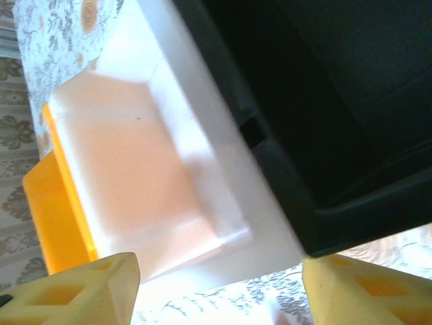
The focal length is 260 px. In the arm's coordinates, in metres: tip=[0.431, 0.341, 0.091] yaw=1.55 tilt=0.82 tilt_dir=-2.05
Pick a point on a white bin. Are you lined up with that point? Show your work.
White bin: at (155, 176)
Where the gripper would land, going straight down: (308, 215)
Offset right in the image ~ -0.094 m
Offset up in the image ~ 0.017 m
Image right, in the arm's axes = (cos(yaw), sin(yaw)) = (cos(1.55), sin(1.55)) = (0.021, 1.000)
Image up, in the arm's axes = (-sin(yaw), cos(yaw)) = (-1.000, 0.021)
Move = offset right * image right + offset up * image up = -0.094 * (0.021, 1.000) + 0.017 * (-1.000, 0.021) = (-0.019, -0.094) m
Target = tip + move = (0.431, 0.341) + (-0.019, -0.094) = (0.412, 0.247) m
Distance to move = sqrt((-0.019)**2 + (-0.094)**2) = 0.096 m
Lined up (within 0.02 m)? 0.096 >= 0.02, so no
